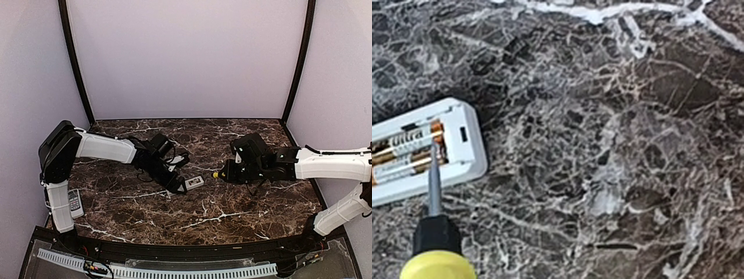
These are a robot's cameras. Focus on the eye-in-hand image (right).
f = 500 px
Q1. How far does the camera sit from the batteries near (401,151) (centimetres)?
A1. Maybe 21.8 centimetres.

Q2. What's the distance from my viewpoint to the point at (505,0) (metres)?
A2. I'd say 0.236 metres.

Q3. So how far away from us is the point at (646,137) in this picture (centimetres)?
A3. Its depth is about 21.0 centimetres.

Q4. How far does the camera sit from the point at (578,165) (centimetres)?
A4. Around 21.6 centimetres.

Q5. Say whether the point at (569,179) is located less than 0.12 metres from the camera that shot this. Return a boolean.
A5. False

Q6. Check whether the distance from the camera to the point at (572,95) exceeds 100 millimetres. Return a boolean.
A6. True

